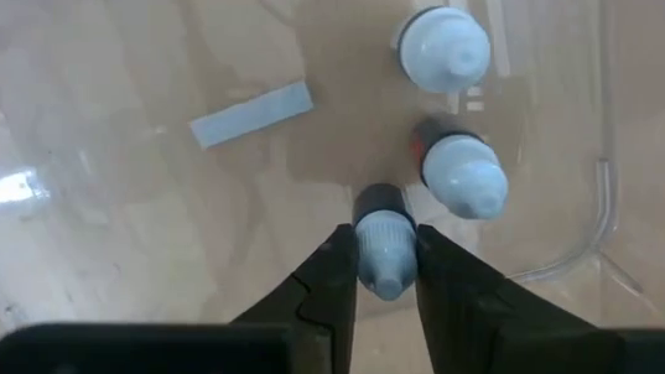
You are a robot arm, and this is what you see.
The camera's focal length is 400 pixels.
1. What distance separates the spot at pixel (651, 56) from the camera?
11.5 cm
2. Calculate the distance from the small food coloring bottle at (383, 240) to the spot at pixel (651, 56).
9.9 cm
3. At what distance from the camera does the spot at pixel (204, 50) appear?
11.9 cm
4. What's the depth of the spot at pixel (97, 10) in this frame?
11.6 cm
